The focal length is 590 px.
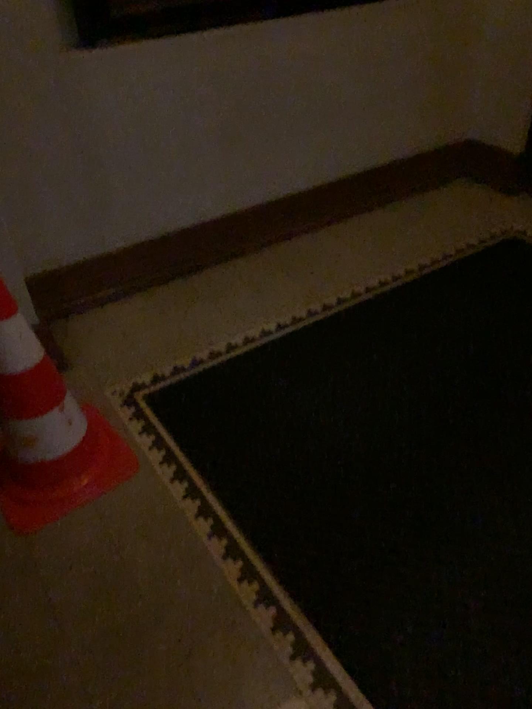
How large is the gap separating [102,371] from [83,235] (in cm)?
59

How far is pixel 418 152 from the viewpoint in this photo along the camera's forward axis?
10.6ft

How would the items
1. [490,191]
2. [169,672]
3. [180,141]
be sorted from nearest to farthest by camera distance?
1. [169,672]
2. [180,141]
3. [490,191]

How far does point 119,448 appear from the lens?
6.22 ft

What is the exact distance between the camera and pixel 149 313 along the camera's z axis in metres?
2.51

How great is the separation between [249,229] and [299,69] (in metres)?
0.74

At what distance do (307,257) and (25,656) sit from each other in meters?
2.00

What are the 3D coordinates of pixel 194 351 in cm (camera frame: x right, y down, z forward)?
(-28, 2, 229)

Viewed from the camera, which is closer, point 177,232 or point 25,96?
point 25,96

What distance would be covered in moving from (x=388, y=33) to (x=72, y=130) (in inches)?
61.2

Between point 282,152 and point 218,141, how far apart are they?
0.36 metres

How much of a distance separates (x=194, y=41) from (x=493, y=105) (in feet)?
5.78

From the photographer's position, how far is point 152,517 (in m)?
1.69

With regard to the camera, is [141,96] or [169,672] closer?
[169,672]

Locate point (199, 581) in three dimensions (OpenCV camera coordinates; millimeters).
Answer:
(-170, 611, 1526)

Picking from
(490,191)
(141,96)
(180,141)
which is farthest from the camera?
(490,191)

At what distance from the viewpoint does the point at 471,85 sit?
3.19 metres

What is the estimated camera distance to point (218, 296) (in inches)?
102

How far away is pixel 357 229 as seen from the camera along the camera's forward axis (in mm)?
3020

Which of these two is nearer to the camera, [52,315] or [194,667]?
[194,667]

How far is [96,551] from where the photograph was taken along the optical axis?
5.27ft

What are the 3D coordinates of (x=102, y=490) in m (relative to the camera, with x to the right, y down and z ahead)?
(-0.49, 0.43, 1.77)

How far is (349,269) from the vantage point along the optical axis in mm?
2738
